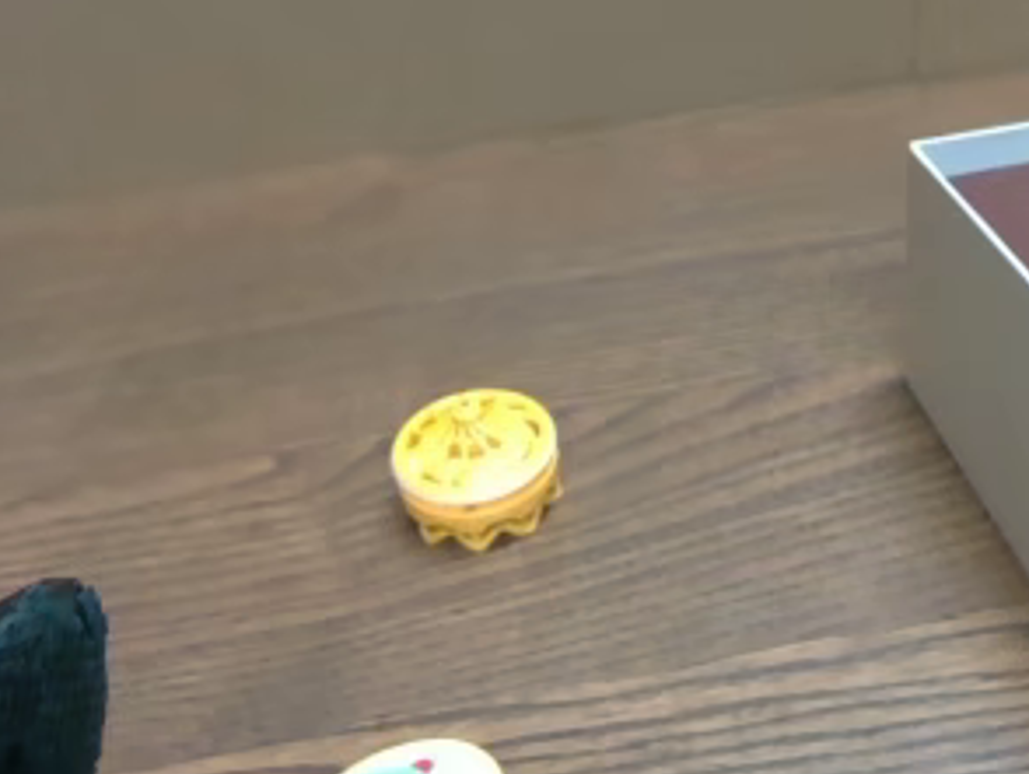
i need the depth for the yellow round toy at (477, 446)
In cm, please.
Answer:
34.8 centimeters.
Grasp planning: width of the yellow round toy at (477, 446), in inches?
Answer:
1.9 inches.
